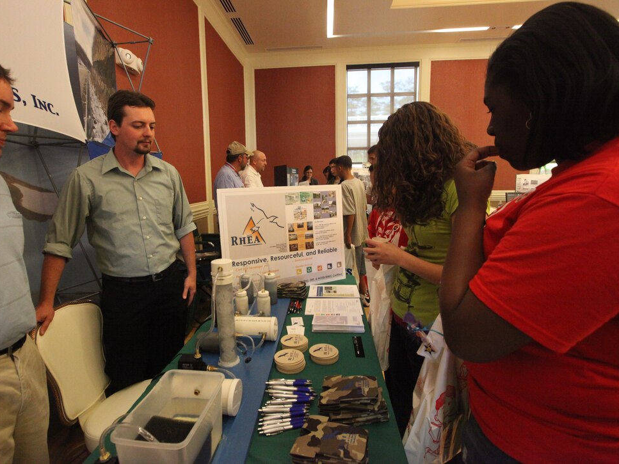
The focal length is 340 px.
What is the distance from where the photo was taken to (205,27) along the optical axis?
449 centimetres

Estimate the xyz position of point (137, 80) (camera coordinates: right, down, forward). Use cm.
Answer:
(-153, -135, 300)

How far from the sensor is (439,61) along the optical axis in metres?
6.62

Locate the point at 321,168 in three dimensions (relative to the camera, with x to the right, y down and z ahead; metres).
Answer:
(0.24, -1.31, 7.09)

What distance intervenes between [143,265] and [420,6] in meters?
5.31

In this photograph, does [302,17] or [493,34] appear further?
[493,34]

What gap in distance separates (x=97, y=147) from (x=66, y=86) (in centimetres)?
46

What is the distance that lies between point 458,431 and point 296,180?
489 cm

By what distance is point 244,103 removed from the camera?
22.0 feet

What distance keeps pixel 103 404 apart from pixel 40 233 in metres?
1.01

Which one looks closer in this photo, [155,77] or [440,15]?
[155,77]

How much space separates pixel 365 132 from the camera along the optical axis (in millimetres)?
7176

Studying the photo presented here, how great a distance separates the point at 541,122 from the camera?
54cm

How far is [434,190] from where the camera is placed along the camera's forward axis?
48.1 inches

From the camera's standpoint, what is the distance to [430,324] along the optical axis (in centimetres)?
126

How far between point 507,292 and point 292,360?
0.79 metres

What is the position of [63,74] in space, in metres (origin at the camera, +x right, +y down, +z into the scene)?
(-1.06, -0.68, 1.45)

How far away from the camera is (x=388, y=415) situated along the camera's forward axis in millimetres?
905

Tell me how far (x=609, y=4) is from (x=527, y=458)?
23.0 feet

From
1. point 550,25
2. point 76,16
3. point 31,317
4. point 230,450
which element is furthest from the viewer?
point 76,16

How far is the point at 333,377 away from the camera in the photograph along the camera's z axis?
1.02 m

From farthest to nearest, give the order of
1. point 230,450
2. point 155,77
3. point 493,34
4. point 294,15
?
1. point 493,34
2. point 294,15
3. point 155,77
4. point 230,450

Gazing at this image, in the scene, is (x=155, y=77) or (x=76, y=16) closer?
(x=76, y=16)
